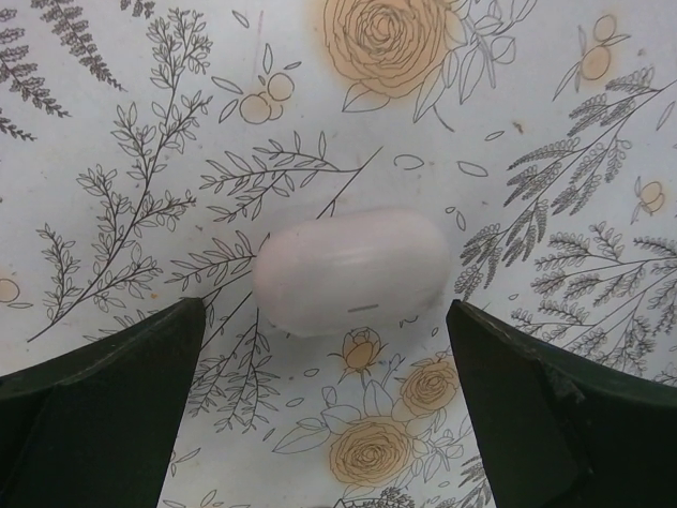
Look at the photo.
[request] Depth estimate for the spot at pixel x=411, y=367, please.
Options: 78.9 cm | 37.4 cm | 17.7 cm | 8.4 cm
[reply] 17.7 cm
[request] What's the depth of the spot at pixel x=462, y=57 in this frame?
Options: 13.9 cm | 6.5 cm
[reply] 13.9 cm
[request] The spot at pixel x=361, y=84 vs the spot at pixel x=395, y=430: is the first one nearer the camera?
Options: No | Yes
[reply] Yes
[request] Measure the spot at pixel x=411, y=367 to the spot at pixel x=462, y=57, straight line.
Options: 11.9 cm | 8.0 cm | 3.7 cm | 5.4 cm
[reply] 11.9 cm
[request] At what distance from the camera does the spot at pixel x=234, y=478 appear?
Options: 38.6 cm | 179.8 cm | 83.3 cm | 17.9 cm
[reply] 17.9 cm
